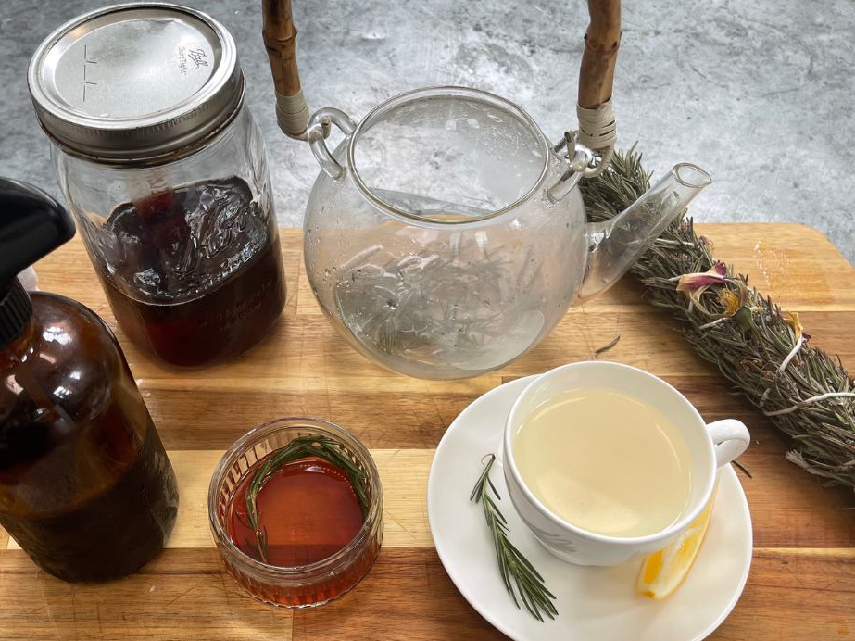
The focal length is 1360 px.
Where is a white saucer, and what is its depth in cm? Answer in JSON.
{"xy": [578, 590], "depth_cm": 57.5}
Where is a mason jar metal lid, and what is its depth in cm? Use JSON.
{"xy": [134, 81], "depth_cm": 56.0}
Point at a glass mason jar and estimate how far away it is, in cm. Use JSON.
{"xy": [164, 178], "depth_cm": 61.2}
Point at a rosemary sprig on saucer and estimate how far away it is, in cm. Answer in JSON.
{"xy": [509, 554], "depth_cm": 57.8}
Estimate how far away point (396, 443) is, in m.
0.64
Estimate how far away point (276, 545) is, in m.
0.59
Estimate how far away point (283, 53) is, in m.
0.58
